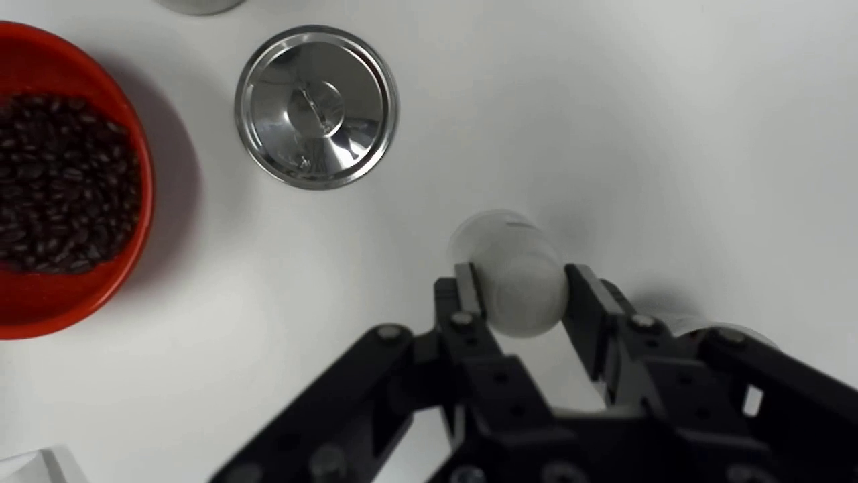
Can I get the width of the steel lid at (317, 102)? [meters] 0.099 m
